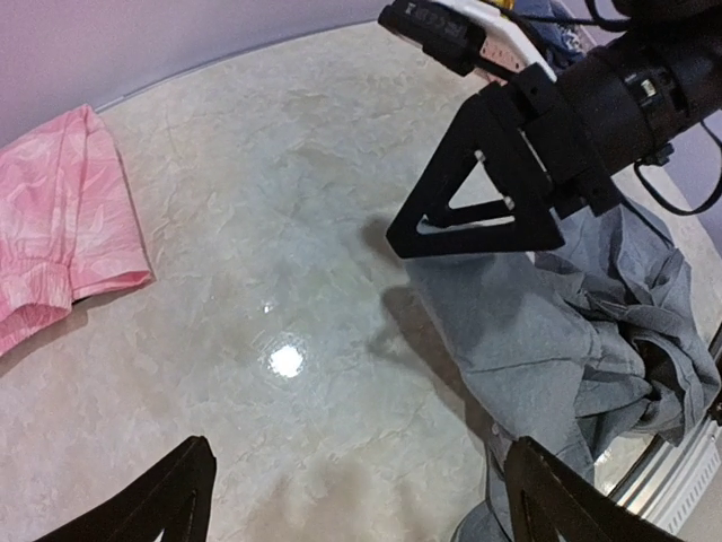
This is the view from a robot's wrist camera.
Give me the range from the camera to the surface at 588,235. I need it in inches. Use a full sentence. Looking through the camera, the surface at 588,235 is about 15.2 in away.
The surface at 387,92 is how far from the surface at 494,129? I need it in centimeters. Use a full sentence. Going straight from the surface at 494,129 to the surface at 387,92 covers 37.4 cm.
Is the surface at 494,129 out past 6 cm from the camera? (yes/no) yes
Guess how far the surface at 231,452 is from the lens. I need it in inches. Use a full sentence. Relative to the camera, the surface at 231,452 sits at a depth of 11.2 in.
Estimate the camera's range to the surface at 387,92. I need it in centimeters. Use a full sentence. The camera sees the surface at 387,92 at a depth of 46.1 cm.
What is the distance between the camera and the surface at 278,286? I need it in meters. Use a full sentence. From the viewpoint of this photo, the surface at 278,286 is 0.346 m away.
